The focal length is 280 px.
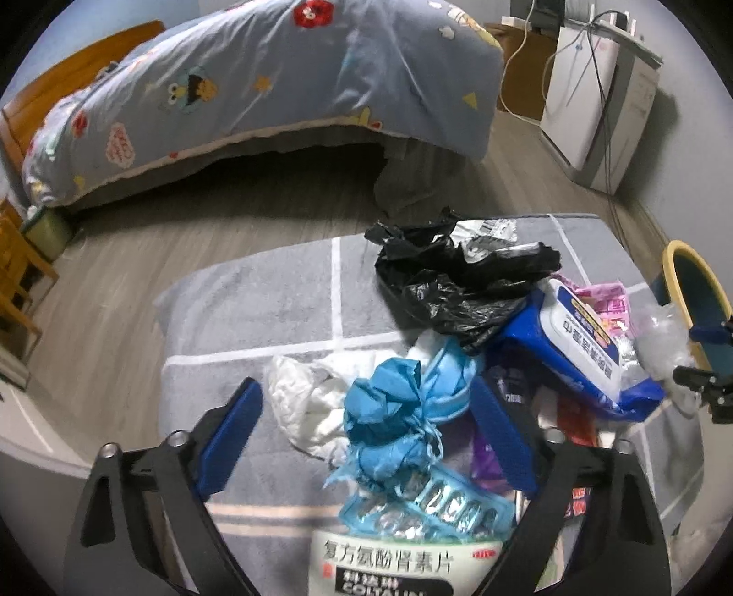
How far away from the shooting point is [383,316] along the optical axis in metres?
0.215

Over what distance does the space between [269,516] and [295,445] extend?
5.5cm

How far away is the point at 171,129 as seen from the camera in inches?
18.57

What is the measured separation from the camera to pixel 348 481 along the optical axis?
0.497 ft

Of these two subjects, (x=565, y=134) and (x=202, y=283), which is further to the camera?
(x=565, y=134)

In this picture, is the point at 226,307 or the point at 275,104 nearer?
the point at 226,307

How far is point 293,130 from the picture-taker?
1.641 ft

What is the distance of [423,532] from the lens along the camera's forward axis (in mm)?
124

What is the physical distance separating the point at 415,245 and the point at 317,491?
17.4 cm

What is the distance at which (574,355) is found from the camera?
13.7 centimetres

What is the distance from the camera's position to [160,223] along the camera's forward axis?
0.668 m

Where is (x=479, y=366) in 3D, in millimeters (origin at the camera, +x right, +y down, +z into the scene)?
(61, 34, 140)

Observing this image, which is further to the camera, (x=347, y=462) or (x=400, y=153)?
(x=400, y=153)

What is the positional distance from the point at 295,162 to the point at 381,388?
0.827 m

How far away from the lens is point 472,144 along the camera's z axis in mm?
458

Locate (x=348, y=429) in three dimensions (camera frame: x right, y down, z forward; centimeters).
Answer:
(-0.9, 6.5, 13.4)

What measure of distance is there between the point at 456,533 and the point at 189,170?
2.932ft

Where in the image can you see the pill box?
[403,566]
